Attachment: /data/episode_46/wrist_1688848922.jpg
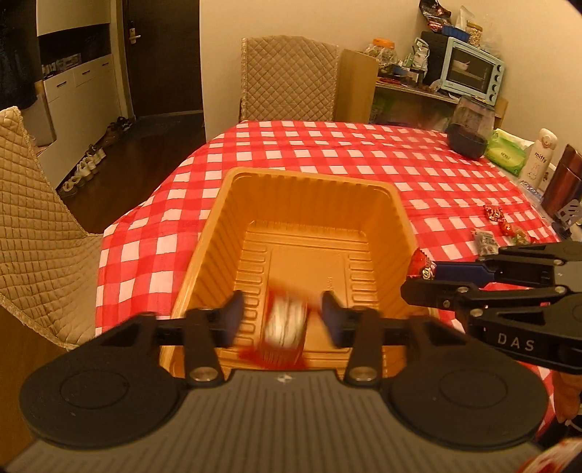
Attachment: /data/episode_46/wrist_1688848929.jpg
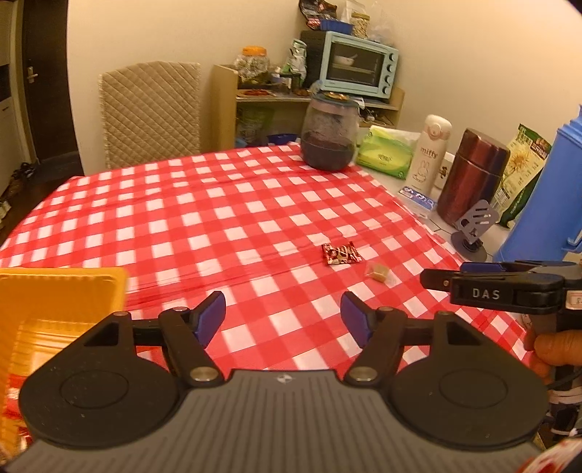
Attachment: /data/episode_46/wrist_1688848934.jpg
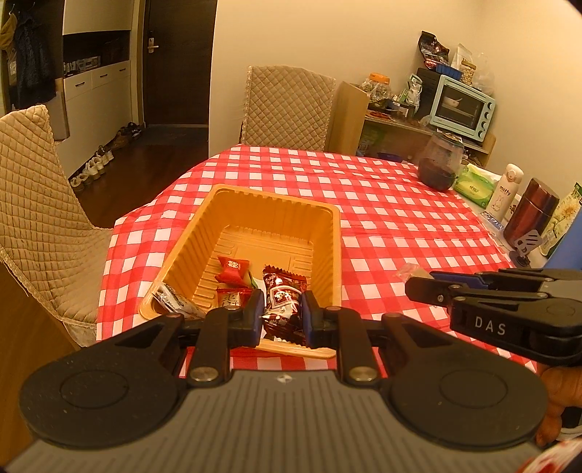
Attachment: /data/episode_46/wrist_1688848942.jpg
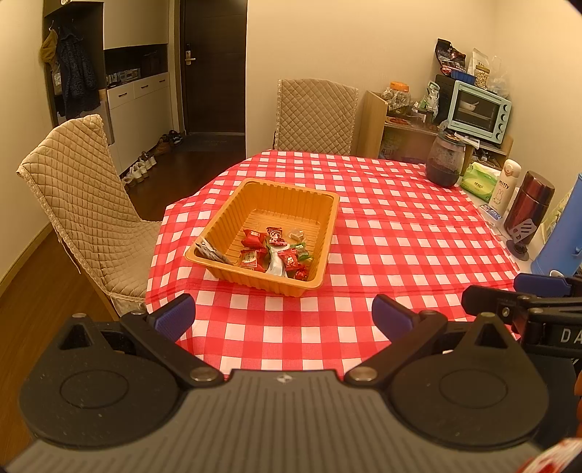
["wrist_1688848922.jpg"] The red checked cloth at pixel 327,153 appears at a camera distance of 51.8 cm.
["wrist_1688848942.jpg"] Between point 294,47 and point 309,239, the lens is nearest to point 309,239.
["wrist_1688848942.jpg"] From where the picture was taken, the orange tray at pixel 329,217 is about 52.2 cm away.
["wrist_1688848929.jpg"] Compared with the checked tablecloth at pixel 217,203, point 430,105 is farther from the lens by 62.9 cm.
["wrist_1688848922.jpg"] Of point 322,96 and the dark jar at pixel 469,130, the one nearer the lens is the dark jar at pixel 469,130.
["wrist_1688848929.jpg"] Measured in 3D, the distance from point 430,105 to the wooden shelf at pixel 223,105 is 97.1 cm.
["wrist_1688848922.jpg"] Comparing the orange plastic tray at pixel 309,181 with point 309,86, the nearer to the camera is the orange plastic tray at pixel 309,181.
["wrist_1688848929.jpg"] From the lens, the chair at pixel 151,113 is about 94.9 cm away.
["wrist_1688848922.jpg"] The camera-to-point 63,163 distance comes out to 156.7 cm.
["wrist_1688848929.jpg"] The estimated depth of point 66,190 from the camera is 44.5 cm.
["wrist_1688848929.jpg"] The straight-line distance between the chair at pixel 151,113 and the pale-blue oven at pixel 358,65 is 100.2 cm.
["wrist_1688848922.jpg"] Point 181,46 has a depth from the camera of 222.9 cm.
